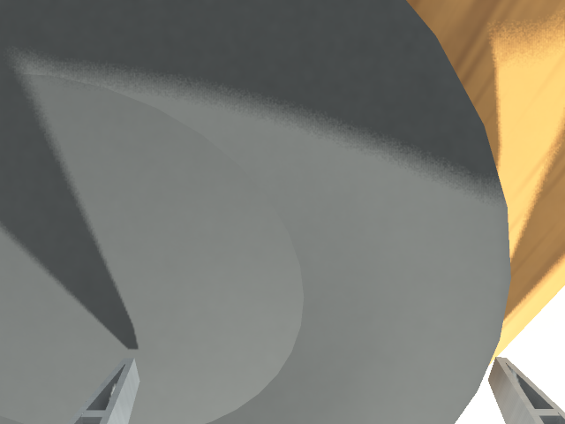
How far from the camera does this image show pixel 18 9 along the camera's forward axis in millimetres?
84

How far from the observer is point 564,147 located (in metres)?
0.108

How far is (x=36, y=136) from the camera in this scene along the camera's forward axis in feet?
0.335

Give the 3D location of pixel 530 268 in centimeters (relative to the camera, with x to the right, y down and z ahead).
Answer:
(6.9, 1.6, 12.7)

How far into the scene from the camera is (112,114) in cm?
9.9

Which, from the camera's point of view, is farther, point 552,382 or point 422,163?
point 552,382

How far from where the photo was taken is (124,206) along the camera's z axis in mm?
112

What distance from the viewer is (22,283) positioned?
12.4 cm

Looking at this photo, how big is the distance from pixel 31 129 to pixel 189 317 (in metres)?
0.064

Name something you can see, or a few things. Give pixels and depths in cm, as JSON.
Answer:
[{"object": "plate", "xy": [244, 213], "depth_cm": 11.3}]

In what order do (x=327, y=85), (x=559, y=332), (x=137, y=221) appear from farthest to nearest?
(x=559, y=332)
(x=137, y=221)
(x=327, y=85)

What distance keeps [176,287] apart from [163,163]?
0.037m

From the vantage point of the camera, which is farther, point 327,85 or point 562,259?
point 562,259

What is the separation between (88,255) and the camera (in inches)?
4.69

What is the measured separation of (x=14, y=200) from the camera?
0.111 metres

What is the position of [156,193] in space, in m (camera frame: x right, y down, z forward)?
(-0.030, -0.004, 0.110)

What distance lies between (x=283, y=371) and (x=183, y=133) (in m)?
0.082
